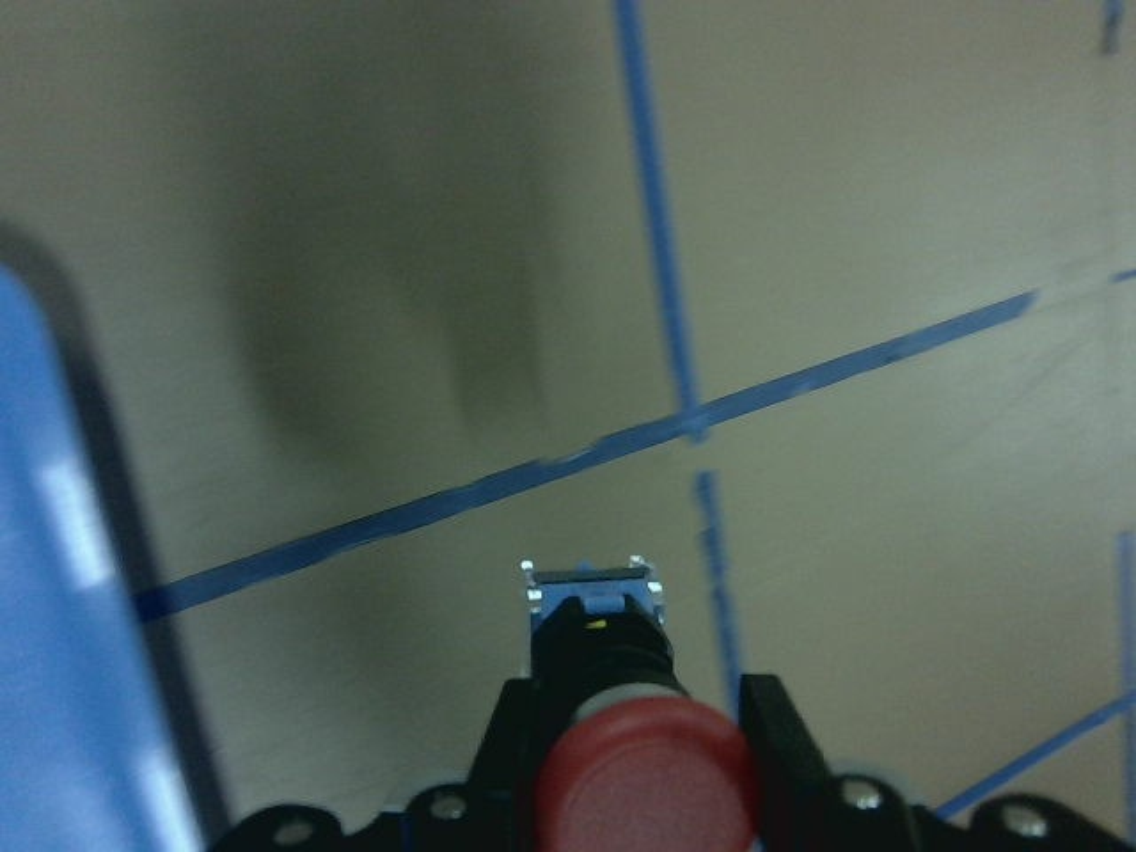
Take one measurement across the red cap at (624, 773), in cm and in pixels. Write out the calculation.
Real span ~ 3.3 cm
Edge pixels: (540, 773), (753, 773)
Span in the image = 753 - 540 = 213 px
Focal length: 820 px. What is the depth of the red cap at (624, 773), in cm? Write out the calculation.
Depth = focal length * real span / span in the image = 820 * 3.3 / 213 = 12.7 cm
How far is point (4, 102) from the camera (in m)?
0.236
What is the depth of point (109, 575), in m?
0.262
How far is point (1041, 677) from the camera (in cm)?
44.4
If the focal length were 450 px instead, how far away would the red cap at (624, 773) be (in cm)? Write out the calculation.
Depth = focal length * real span / span in the image = 450 * 3.3 / 213 = 7.0 cm
